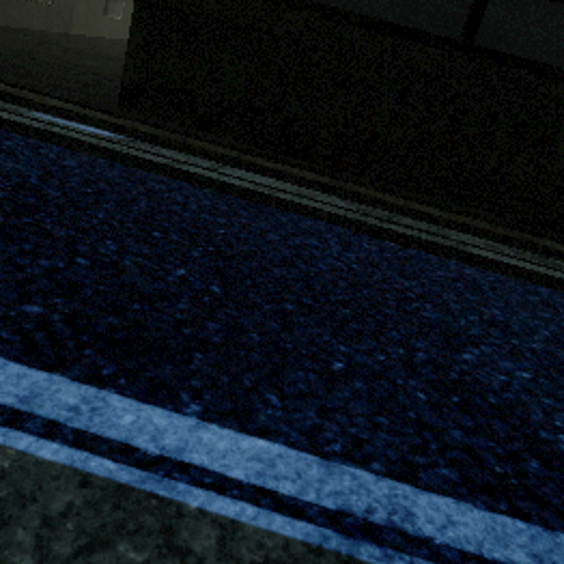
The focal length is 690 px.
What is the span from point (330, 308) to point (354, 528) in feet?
4.17

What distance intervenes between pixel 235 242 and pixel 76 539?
6.70 ft

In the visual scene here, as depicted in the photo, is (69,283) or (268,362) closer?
(268,362)

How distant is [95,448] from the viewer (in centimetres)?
135

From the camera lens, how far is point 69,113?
16.7 ft

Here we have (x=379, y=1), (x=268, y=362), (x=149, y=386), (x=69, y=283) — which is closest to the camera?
(x=149, y=386)

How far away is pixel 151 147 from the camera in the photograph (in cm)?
464

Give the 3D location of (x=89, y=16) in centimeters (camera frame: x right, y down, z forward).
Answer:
(-367, -494, 1338)

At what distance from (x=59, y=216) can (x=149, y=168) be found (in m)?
1.33

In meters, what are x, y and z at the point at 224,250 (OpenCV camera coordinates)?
(-0.25, -0.12, 2.88)

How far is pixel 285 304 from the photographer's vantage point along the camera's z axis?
8.08 feet

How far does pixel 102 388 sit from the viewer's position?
158cm

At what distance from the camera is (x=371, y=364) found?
216cm

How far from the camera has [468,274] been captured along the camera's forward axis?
363cm

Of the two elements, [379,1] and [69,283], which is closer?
[69,283]

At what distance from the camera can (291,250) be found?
3.16m

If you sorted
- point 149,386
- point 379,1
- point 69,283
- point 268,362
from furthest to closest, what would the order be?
point 379,1 → point 69,283 → point 268,362 → point 149,386

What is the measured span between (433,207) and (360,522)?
411 cm

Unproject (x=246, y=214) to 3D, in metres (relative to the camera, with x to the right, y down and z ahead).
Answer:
(-0.19, -0.33, 3.59)

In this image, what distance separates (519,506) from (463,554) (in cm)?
30

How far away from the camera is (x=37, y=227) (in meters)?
2.53

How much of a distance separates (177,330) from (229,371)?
0.25 metres
